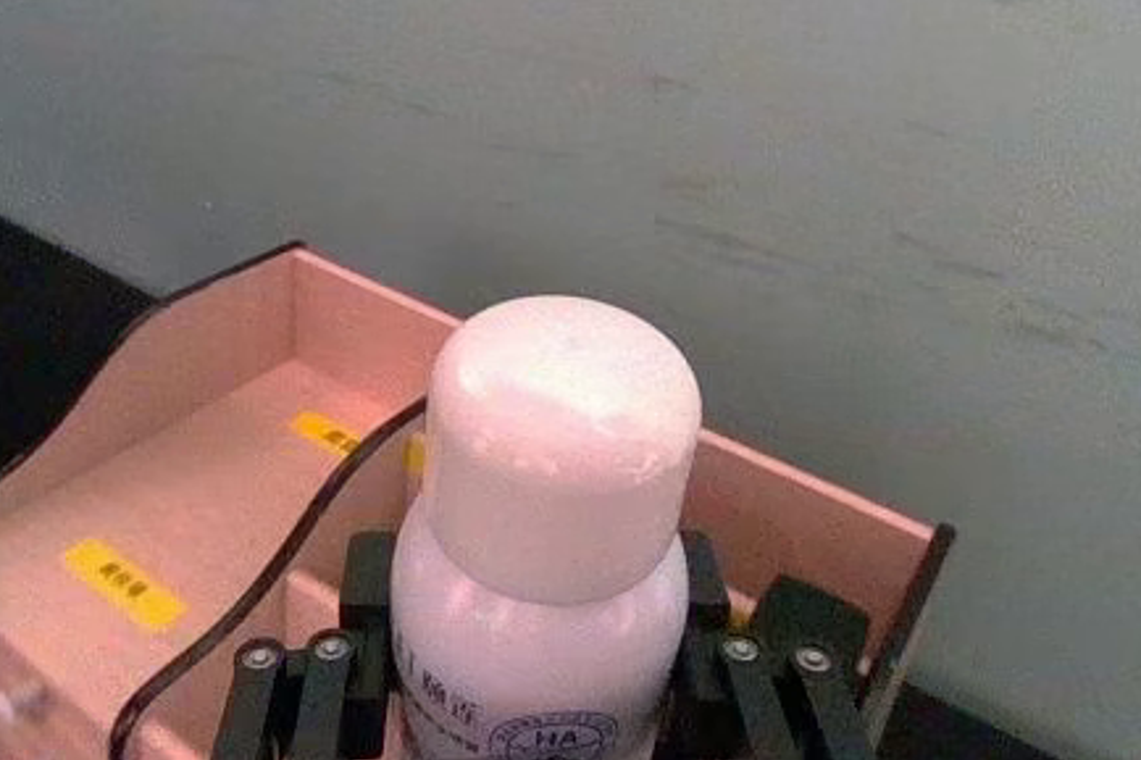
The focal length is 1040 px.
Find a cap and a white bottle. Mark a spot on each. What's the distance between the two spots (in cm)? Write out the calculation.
Cap: pixel (566, 408), depth ≈ 11.8 cm
White bottle: pixel (542, 593), depth ≈ 12.4 cm
Gap in the image plane ≈ 2.3 cm
Depth gap = 12.4 - 11.8 = 0.6 cm
Total distance = sqrt(gap in the image plane^2 + depth gap^2) = sqrt(2.3^2 + 0.6^2) = 2.4 cm
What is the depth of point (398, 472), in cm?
35.5
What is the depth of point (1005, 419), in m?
0.386
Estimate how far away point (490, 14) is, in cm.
45.8
